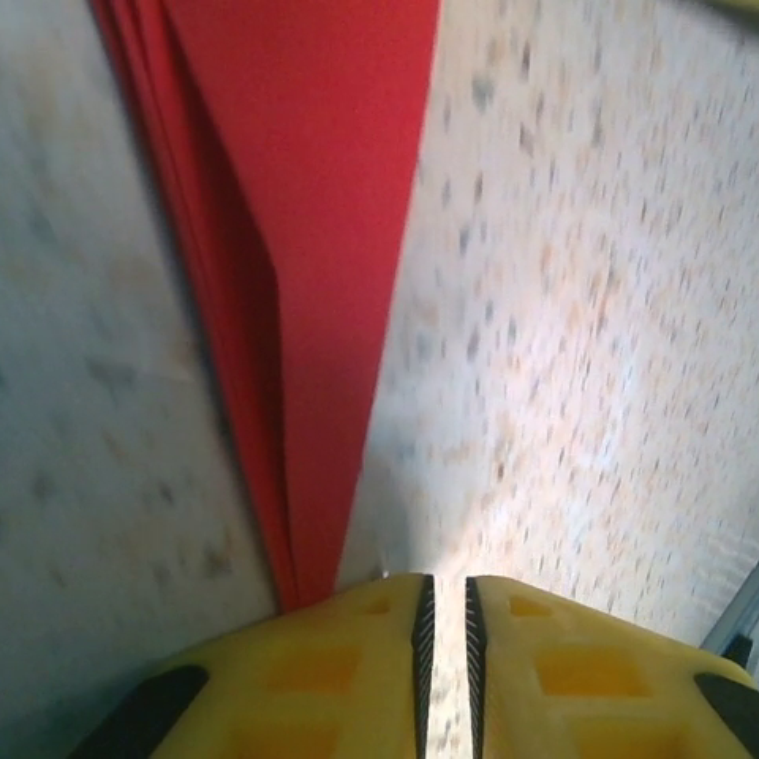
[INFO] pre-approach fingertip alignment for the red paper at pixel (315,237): left by 1 cm and up by 6 cm
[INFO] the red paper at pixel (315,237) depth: 6 cm
